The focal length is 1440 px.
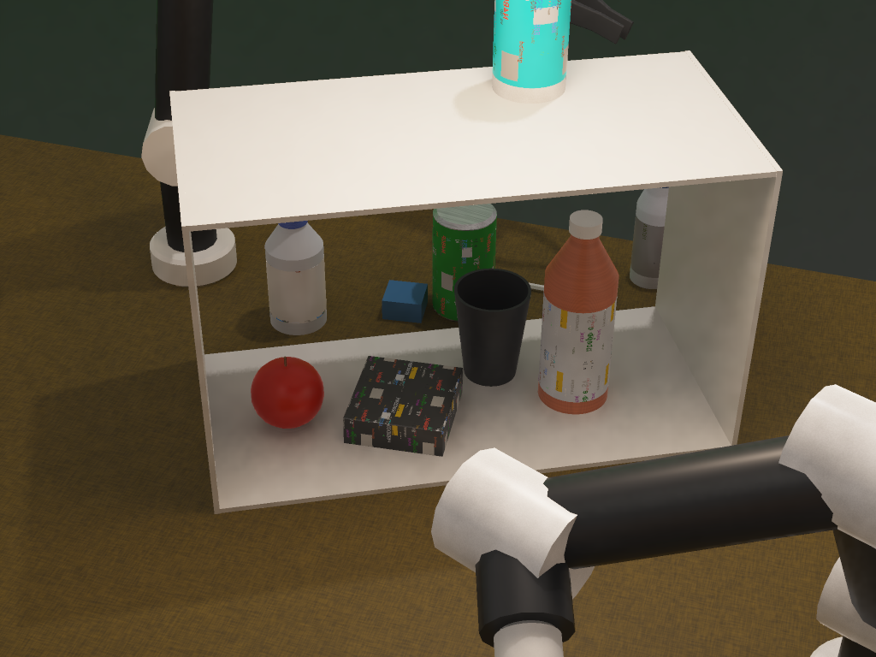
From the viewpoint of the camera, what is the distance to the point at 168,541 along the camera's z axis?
1258 mm

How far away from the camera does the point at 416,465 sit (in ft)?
4.37

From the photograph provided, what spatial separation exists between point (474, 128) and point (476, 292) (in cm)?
23.1

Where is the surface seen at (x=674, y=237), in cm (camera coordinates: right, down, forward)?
(24.0, -9.2, 145.8)

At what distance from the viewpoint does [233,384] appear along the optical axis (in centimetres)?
142.9

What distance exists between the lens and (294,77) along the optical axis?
135.23 inches

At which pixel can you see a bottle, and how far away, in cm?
(578, 320), 133.0 cm

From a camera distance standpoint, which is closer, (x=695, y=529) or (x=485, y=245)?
(x=695, y=529)

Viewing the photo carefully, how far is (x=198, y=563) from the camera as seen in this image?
1.24 m

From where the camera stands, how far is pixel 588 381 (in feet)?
4.50

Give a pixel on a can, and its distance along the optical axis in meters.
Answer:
(460, 250), 1.468 meters

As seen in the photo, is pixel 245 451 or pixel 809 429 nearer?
pixel 809 429

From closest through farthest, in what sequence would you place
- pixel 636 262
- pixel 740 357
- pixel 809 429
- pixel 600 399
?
pixel 809 429 < pixel 740 357 < pixel 600 399 < pixel 636 262

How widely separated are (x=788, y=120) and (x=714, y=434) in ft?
6.75

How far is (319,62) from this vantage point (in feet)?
11.48

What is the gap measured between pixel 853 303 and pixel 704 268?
10.52 inches

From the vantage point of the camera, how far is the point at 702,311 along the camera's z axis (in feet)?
4.59

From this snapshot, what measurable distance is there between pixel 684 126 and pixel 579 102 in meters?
0.10

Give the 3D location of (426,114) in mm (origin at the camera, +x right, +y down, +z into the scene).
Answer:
(-10, -188, 1263)
